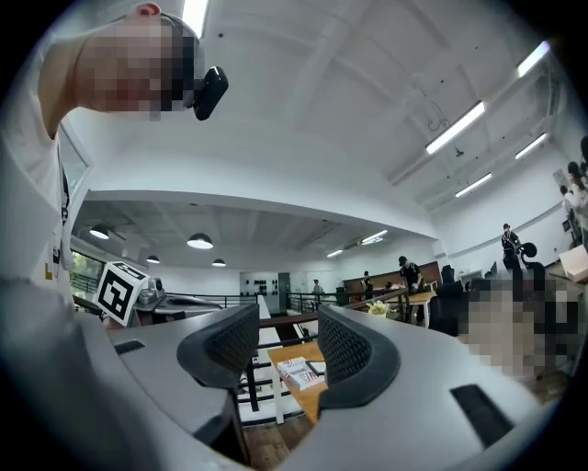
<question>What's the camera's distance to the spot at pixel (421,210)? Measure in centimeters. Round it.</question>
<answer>353 centimeters</answer>
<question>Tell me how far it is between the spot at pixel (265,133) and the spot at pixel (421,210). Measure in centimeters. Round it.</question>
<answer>496 centimeters</answer>
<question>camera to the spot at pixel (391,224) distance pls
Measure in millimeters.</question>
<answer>2271 millimeters</answer>
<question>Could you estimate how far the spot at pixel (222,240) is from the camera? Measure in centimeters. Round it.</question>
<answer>590 centimeters</answer>
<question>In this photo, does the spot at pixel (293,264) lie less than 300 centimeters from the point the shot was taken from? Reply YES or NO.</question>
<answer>NO</answer>
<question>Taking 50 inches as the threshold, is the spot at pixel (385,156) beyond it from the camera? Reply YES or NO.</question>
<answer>YES</answer>
